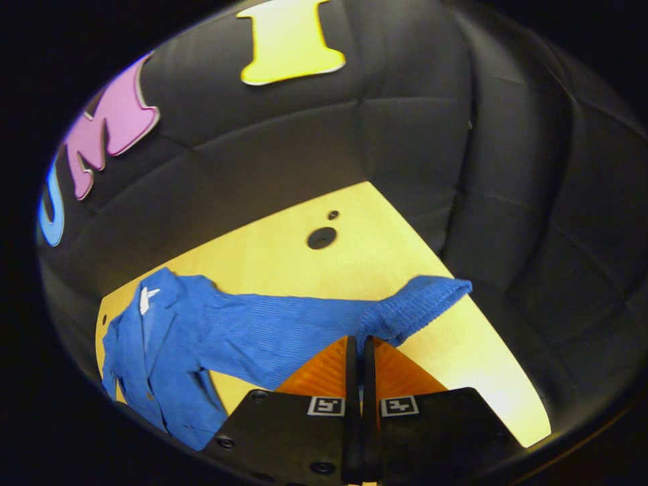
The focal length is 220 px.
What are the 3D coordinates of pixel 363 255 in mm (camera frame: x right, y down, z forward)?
(56, 20, 302)

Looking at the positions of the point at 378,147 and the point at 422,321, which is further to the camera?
the point at 378,147

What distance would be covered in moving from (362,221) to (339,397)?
0.328 m

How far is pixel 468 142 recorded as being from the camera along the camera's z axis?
396 millimetres

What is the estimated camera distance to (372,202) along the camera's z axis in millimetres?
399

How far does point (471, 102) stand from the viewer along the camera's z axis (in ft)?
1.003

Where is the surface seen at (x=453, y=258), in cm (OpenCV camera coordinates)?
(45.5, 6.0, 65.3)

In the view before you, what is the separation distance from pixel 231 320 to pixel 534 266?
0.703 meters

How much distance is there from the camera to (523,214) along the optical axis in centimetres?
34.7

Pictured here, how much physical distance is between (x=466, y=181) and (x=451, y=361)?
50.7cm

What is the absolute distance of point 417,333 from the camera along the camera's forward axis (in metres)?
0.192

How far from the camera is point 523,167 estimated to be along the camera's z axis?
28.7cm

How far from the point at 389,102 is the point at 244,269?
0.442 meters

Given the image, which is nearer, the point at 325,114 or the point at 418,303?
the point at 418,303

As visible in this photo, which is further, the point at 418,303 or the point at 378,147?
the point at 378,147

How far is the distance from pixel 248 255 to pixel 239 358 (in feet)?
0.694

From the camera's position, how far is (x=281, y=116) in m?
0.310

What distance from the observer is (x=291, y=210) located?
45.8cm

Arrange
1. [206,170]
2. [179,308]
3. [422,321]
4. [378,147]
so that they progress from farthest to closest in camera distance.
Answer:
[378,147] → [206,170] → [179,308] → [422,321]

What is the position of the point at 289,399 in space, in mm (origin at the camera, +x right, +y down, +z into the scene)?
(-16, 66, 59)

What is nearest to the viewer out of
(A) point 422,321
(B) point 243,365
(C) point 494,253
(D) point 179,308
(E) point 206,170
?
(A) point 422,321

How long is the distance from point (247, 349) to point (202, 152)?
37.2 centimetres

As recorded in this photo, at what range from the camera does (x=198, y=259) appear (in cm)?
42.4
